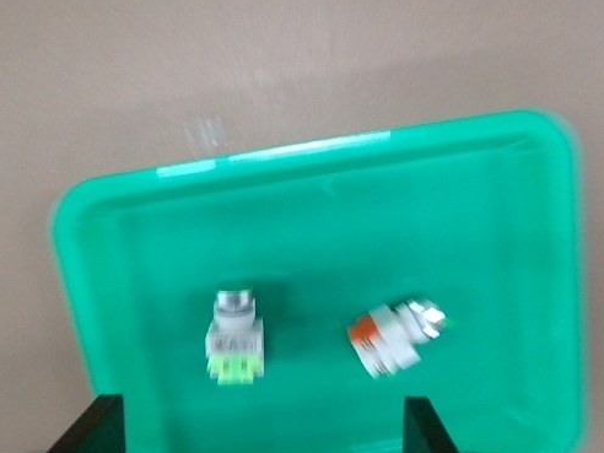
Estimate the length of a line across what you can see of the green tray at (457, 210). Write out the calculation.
True size ≈ 33.0 cm
Opposite edges: (85, 361), (580, 287)
Apparent size = √((580 - 85)² + (361 - 287)²) = 501 px
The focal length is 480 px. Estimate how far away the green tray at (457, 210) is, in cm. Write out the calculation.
Distance from the camera = focal length · true size / apparent size = 480 · 33.0 / 501 = 31.6 cm
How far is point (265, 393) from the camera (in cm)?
35.1
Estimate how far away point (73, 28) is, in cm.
29.7
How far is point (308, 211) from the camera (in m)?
0.33
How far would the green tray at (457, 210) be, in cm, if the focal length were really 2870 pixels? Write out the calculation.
Distance from the camera = focal length · true size / apparent size = 2870 · 33.0 / 501 = 189.0 cm
